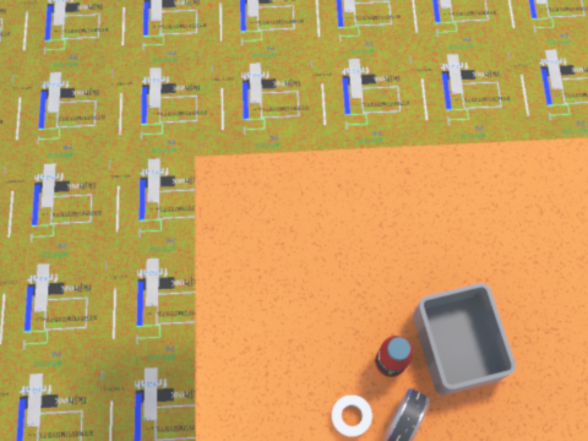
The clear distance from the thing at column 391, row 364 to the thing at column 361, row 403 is 4.9 cm.
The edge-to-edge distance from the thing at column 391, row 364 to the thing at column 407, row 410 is 2.6 cm.
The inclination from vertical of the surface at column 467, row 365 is 90°.
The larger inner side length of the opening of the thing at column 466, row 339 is 12.5 cm.
